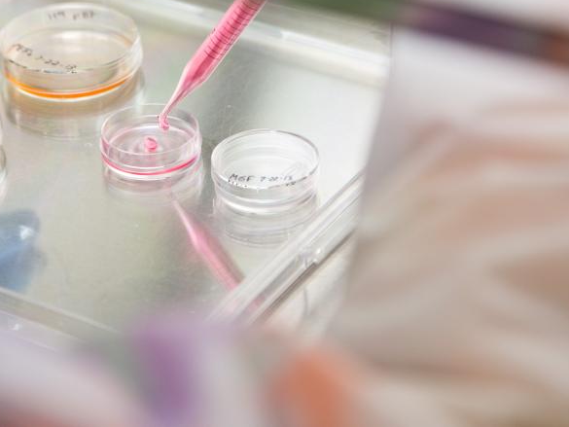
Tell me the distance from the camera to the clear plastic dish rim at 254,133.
63.7cm
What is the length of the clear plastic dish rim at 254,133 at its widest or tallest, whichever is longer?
4.1cm
